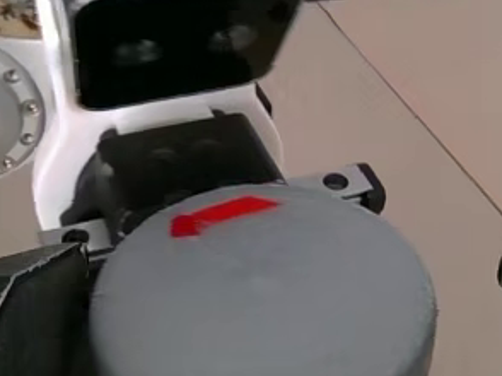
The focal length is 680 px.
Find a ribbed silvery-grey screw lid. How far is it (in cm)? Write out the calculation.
Pixel: (262, 337)
Edge pixels: (91, 331), (432, 331)
Size in the image = 432 − 91 = 341 px
Actual size ≈ 4.5 cm
Depth = focal length × actual size / size in the image = 680 × 4.5 / 341 = 9.0 cm
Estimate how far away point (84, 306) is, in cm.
9.7
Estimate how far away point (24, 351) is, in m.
0.073
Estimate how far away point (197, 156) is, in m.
0.141
